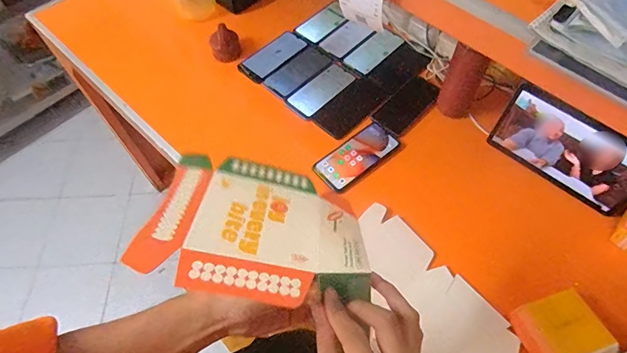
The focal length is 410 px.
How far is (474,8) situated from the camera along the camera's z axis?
0.52m

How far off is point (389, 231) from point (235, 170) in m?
0.36

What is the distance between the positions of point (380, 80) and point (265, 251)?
0.63m

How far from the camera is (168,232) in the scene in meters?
0.33

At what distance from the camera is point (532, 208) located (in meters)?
0.75

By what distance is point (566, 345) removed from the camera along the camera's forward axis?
55.8 cm

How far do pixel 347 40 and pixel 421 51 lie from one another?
0.551 feet

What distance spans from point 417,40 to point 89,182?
143.4 centimetres

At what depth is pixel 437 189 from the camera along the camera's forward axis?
752 millimetres

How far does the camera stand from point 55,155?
5.766 ft

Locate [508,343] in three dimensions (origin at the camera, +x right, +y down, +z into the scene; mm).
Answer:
(290, 248, 597)

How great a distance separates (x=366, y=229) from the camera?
693 millimetres

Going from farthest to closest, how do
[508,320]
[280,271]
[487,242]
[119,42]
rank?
1. [119,42]
2. [487,242]
3. [508,320]
4. [280,271]

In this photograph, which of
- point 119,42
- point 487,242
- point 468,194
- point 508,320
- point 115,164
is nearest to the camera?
point 508,320

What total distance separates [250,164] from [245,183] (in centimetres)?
3.1

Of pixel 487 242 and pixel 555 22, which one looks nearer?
pixel 555 22

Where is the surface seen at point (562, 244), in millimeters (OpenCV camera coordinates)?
(440, 120, 706)

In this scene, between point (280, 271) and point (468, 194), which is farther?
point (468, 194)

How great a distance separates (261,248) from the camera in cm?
33.9

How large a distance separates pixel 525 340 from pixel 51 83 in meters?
1.91

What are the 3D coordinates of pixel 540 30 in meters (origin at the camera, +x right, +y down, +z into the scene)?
(0.267, -0.172, 0.465)

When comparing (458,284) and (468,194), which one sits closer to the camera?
(458,284)

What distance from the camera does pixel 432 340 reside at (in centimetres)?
62.5
